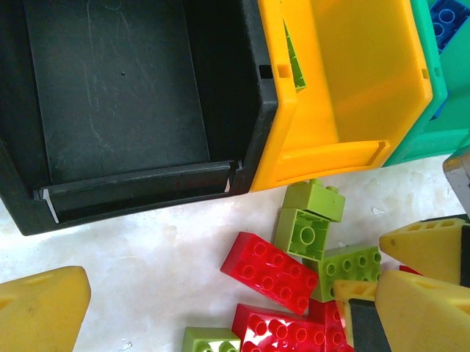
Edge to edge, the square lime brick at column 301, row 230 spans 3.6 centimeters.
The photo places the black bin at a depth of 18.8 centimeters.
The distance from the camera to the square lime brick at column 301, row 230 is 20.6 centimeters.
